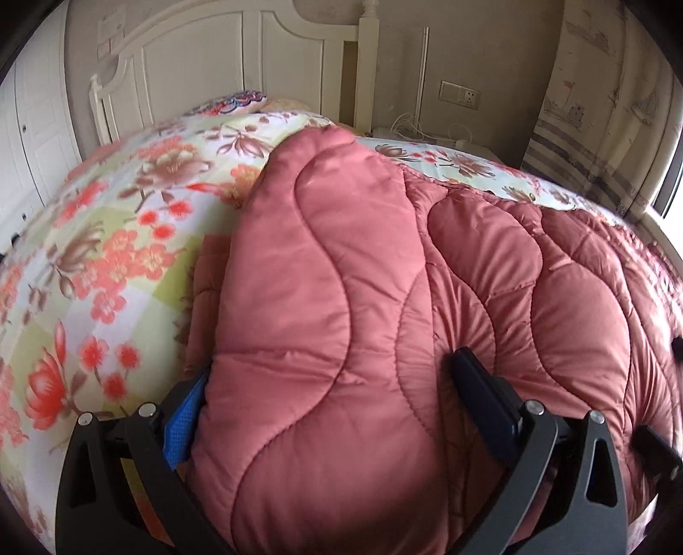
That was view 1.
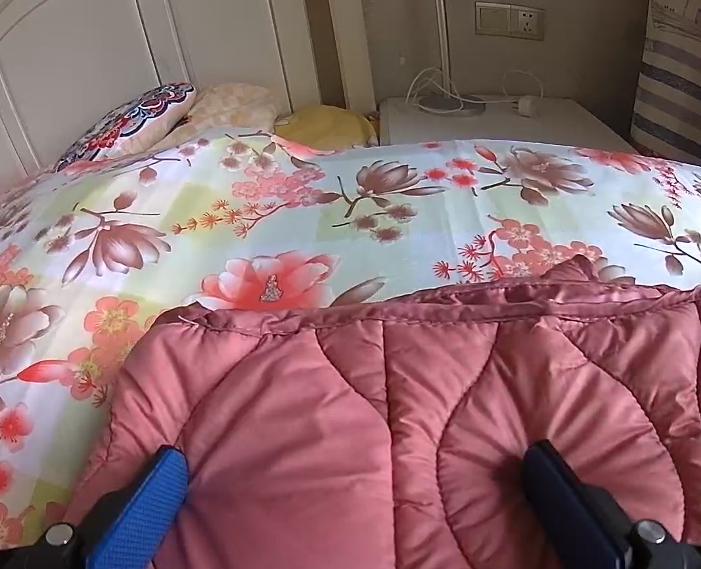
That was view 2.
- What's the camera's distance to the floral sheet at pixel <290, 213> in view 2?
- 27.5 centimetres
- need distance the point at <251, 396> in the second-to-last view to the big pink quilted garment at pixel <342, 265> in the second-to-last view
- 5.9 centimetres
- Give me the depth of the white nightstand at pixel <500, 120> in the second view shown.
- 73.8 centimetres
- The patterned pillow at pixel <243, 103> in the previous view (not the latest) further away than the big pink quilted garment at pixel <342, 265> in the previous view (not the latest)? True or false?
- True
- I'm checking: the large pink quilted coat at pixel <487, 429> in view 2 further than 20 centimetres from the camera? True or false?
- False
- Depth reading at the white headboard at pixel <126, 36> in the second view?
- 76.5 centimetres
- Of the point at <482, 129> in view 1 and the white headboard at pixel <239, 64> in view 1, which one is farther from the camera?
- The point at <482, 129> in view 1
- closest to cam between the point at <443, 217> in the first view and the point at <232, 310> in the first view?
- The point at <232, 310> in the first view
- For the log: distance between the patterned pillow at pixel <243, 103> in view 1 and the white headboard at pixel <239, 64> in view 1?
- 32.7 centimetres
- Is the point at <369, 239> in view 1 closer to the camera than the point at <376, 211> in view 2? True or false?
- True
